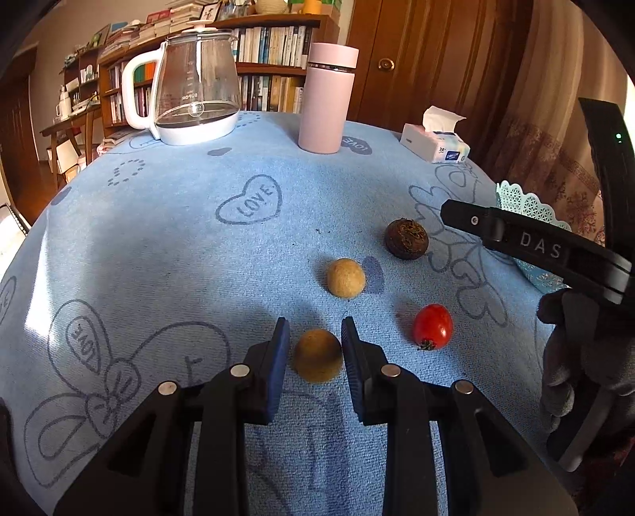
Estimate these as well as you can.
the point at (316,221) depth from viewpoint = 0.215 metres
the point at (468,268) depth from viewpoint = 0.203 metres
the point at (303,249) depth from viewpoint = 0.188 metres
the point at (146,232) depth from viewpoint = 0.172 metres
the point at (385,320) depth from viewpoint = 0.155 metres
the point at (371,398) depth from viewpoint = 0.068 metres
